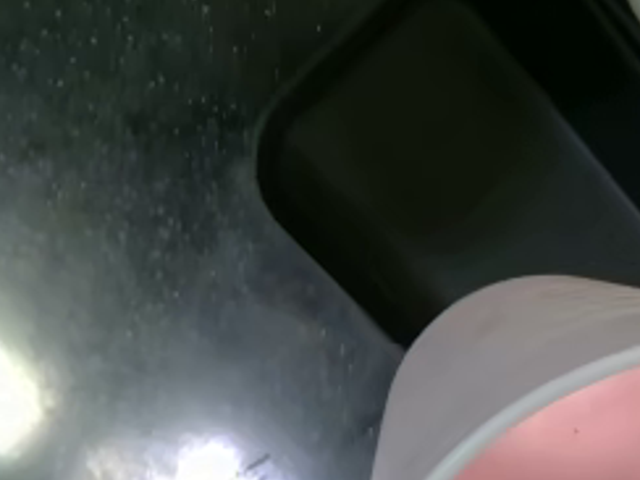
**Question:** From this vantage point, how far off is the spot at pixel <431, 30> in millimetres? Just the number.
**Answer:** 242

**Question:** I'd like the distance from the camera to the spot at pixel <620, 56>. Answer in millimetres. Just the number.
**Answer:** 235

**Question:** In terms of distance to the camera, which is greater: the spot at pixel <520, 192> or the spot at pixel <533, 376>?
**Answer:** spot at pixel <520, 192>

**Question:** How far does the spot at pixel <407, 253> lie from the point of view of this shot in millimetres? Just the number.
**Answer:** 246

**Question:** distance camera the spot at pixel <150, 266>
Answer in millimetres. Just the number.
**Answer:** 236

**Question:** Find the depth of the spot at pixel <638, 145>. Answer in millimetres. Just the number.
**Answer:** 247

